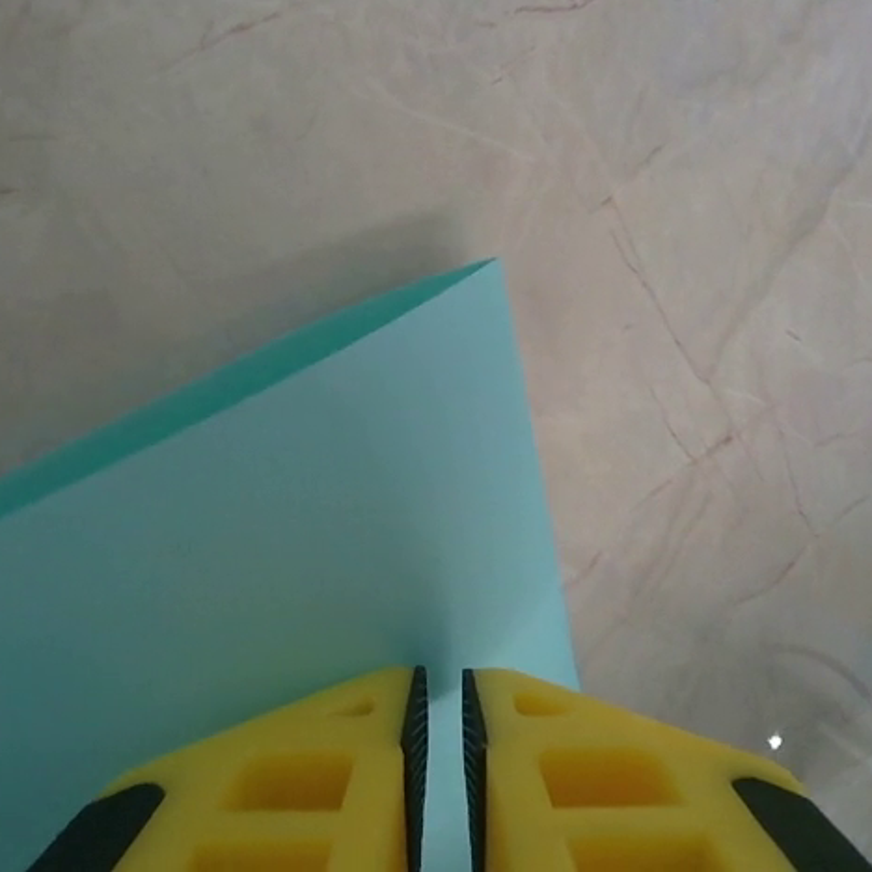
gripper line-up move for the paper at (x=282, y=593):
Left 0.7 in and up 1.0 in.
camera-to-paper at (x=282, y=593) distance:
2.9 in.
